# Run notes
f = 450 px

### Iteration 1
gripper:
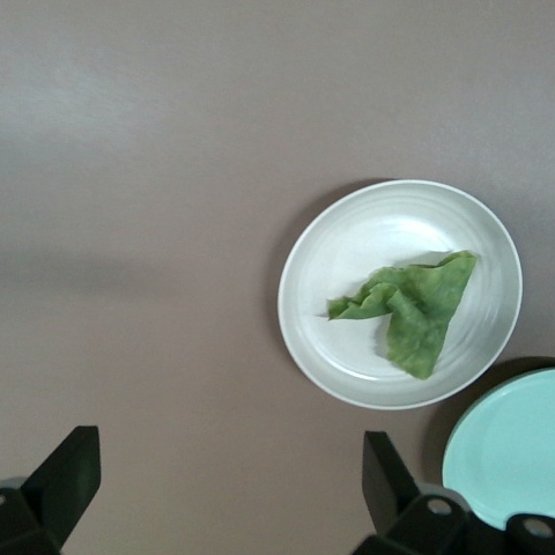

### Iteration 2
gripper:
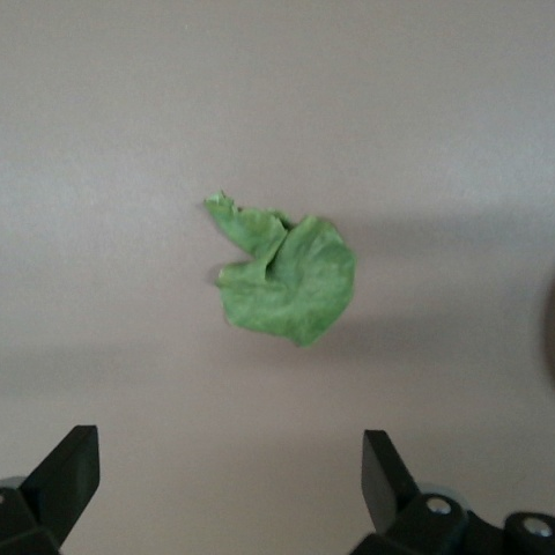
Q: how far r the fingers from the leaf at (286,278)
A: ~19.7 centimeters
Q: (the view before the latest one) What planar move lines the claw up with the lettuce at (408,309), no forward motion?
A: right: 13.0 centimeters and up: 2.3 centimeters
